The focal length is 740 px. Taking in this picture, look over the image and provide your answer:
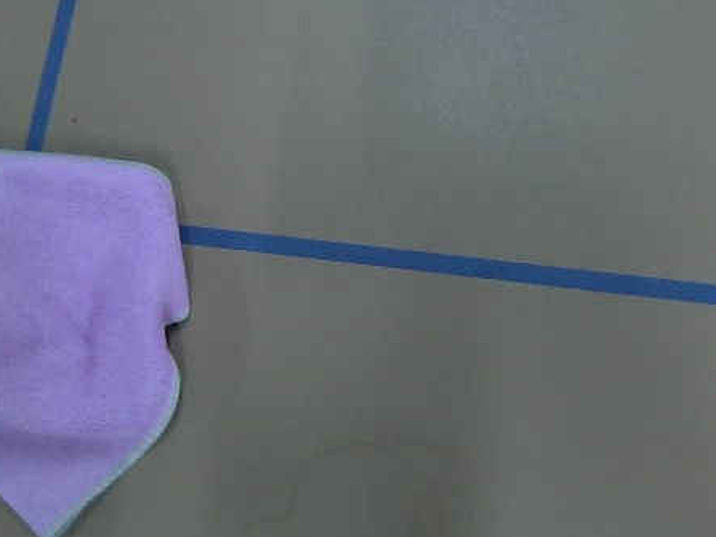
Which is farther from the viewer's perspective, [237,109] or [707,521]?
[237,109]

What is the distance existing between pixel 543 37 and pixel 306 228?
0.534 feet

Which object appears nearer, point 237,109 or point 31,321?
point 31,321

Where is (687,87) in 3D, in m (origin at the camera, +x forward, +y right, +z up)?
(0.376, 0.171, 0.094)

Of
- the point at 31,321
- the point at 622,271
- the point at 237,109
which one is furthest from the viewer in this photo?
the point at 237,109

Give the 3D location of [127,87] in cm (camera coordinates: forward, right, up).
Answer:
(41.1, -12.8, 10.1)

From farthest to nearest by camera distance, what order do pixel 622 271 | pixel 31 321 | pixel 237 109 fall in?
1. pixel 237 109
2. pixel 622 271
3. pixel 31 321

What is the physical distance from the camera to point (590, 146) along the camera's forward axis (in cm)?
37.8

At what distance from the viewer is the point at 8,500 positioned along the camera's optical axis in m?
0.374

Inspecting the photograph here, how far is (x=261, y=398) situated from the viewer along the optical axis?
37.9cm

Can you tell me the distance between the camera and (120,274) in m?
0.369

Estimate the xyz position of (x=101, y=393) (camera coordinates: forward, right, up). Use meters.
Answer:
(0.365, -0.124, -0.060)

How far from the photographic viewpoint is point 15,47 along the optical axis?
0.422 meters

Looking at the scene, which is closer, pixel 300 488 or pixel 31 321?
pixel 31 321

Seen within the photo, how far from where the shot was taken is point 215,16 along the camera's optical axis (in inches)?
16.20

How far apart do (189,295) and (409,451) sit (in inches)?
5.41

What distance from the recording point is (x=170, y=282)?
1.221 feet

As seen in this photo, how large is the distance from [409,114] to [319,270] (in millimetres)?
96

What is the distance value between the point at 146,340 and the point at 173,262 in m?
0.040

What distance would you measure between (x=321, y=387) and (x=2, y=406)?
14.7 cm

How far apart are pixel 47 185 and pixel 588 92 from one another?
0.277 meters

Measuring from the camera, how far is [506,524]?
35.8 cm

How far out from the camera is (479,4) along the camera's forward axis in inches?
15.55
